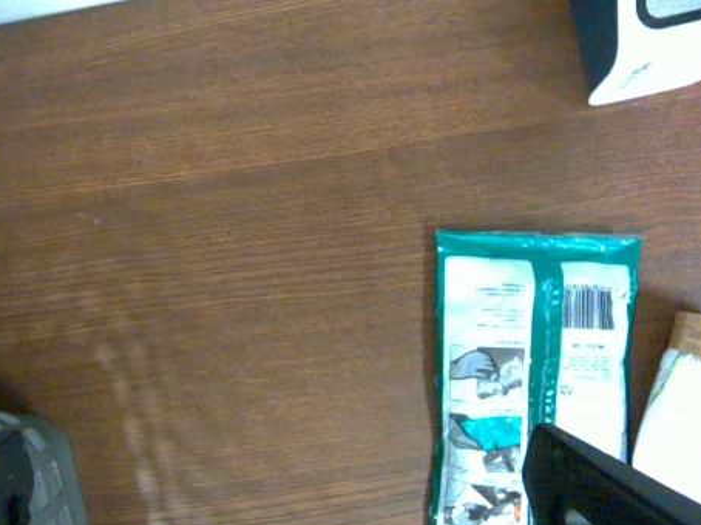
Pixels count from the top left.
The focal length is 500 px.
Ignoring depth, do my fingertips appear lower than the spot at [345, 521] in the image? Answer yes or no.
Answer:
no
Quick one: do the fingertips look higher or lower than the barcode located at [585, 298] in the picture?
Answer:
lower
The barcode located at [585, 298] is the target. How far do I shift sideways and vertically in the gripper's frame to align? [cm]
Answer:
right by 21.1 cm; down by 9.2 cm
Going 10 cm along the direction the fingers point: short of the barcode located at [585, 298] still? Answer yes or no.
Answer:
yes
